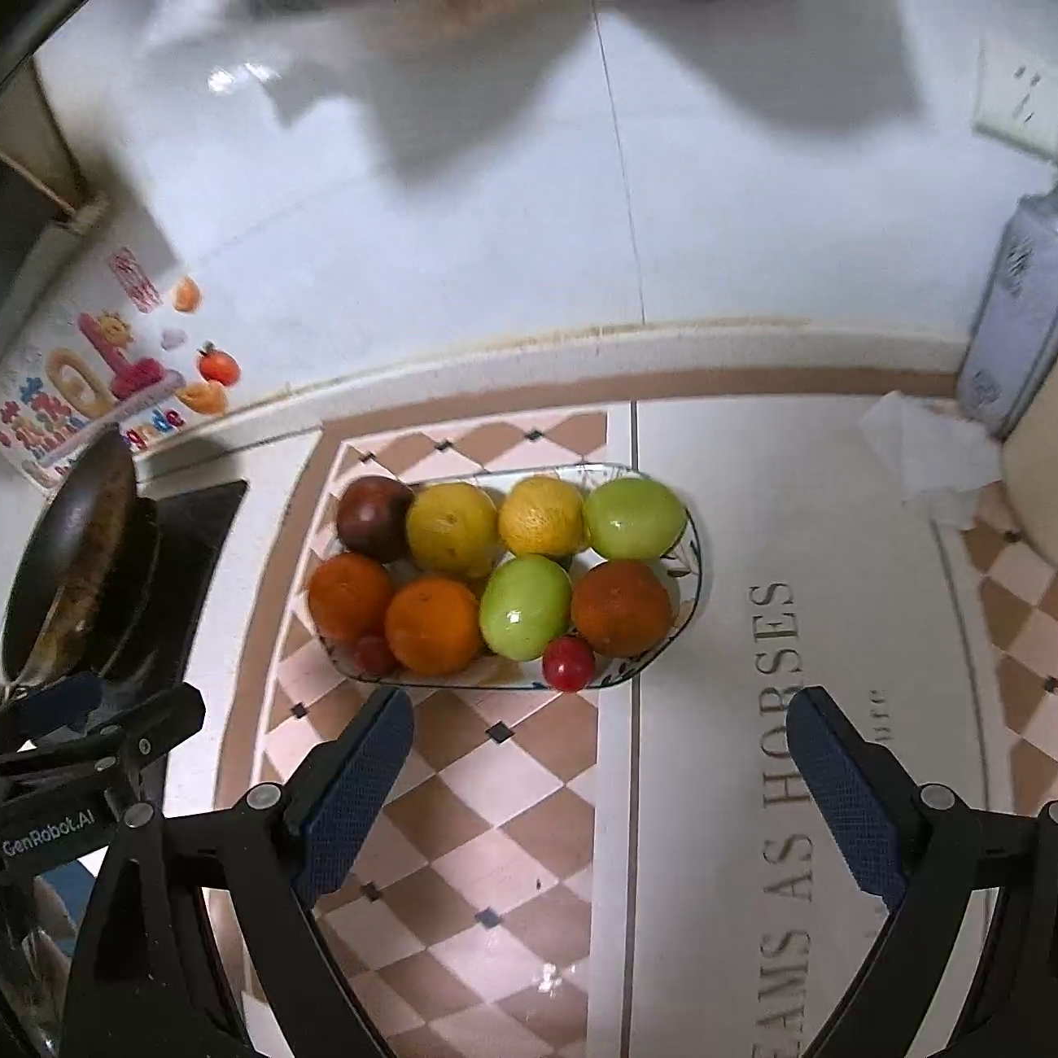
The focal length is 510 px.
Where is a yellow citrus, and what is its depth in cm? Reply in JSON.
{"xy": [453, 527], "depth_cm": 29.6}
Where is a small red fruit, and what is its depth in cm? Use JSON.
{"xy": [570, 662], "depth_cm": 25.5}
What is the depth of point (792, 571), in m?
0.312
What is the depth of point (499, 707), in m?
0.298
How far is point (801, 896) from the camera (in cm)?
21.3
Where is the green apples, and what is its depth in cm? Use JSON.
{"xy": [525, 606], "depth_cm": 26.7}
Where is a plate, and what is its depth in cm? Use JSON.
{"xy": [696, 570], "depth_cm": 29.3}
